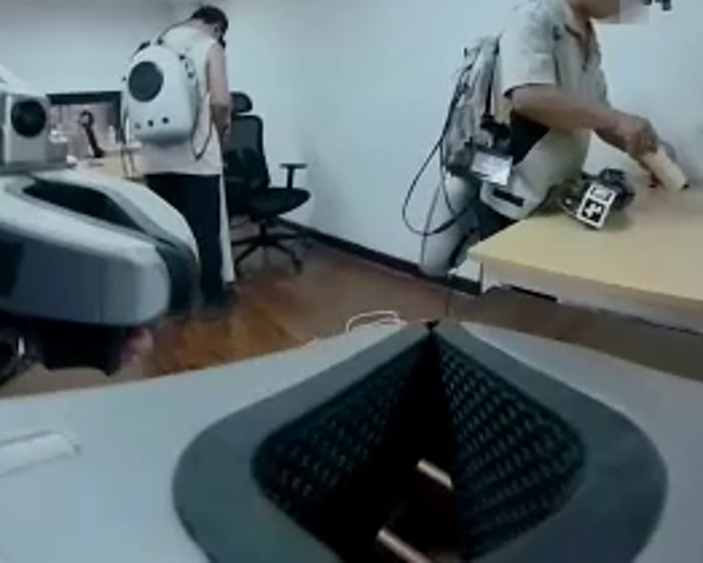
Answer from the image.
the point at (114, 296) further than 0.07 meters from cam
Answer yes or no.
Yes.
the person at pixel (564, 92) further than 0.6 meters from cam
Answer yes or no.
Yes.
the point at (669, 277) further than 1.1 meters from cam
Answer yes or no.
No.
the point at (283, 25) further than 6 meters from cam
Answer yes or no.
No.
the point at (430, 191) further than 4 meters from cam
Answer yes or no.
No.
